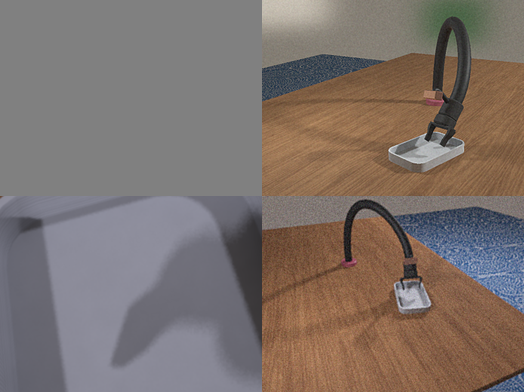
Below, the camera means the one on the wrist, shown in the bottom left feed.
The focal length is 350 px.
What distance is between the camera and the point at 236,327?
0.155 m

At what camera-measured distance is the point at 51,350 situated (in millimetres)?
161

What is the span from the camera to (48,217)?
189mm

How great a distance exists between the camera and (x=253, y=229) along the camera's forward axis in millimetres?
172

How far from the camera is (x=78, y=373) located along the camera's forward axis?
0.509 feet

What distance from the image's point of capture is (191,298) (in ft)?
0.533

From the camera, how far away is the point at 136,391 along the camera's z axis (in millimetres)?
150

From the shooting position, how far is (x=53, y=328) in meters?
0.165

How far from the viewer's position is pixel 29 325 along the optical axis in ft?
0.547
